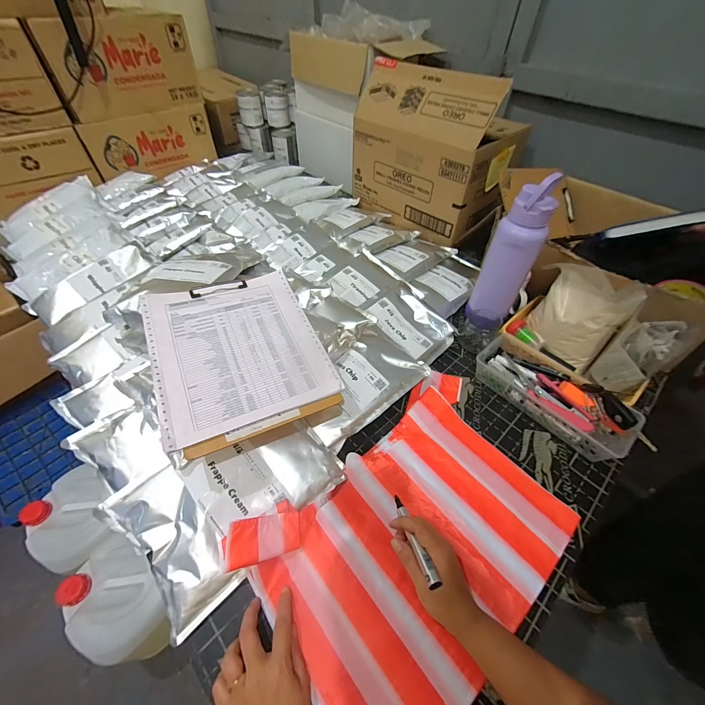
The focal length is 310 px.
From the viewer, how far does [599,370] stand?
0.609m

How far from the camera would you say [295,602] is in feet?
1.337

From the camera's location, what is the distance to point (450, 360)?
2.253ft

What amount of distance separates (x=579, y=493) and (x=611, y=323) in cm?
32.7

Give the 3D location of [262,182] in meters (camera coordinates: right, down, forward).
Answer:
(-0.341, -0.645, 1.177)

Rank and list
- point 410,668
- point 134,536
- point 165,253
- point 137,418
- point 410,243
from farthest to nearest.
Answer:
point 410,243 → point 165,253 → point 137,418 → point 134,536 → point 410,668

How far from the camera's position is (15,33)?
2.913 ft

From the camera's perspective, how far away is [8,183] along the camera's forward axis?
1.007 meters

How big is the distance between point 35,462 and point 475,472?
153.6 centimetres

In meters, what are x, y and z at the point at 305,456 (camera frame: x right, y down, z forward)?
(-0.074, 0.166, 0.496)

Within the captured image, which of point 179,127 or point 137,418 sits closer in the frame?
point 137,418

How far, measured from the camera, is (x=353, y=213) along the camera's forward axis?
1.048 meters

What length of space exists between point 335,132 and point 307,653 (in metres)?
1.498

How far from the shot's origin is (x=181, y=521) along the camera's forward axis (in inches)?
16.60

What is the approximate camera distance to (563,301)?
634 millimetres

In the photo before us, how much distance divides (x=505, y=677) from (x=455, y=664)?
66mm

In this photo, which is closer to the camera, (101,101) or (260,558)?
(260,558)

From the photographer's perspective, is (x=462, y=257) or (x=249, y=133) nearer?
(x=462, y=257)

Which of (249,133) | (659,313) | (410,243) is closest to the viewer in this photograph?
(659,313)

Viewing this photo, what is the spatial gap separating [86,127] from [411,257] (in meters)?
1.214

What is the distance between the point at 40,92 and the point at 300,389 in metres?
1.347

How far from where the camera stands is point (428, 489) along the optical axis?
19.61 inches

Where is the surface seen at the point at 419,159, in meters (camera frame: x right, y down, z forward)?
(0.193, -0.559, 0.898)
